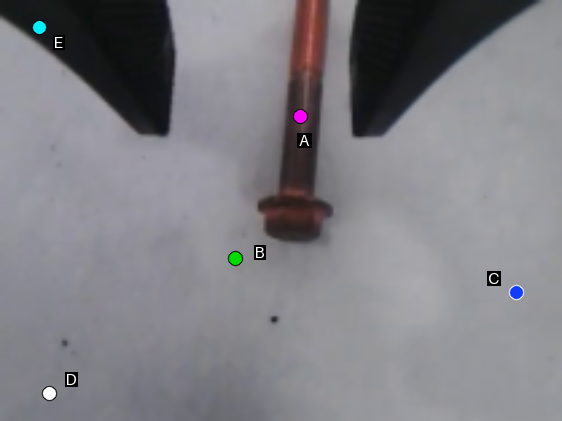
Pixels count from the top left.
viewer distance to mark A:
6.8 in
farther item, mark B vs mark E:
Mark B
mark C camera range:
7.0 in
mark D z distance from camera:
6.5 in
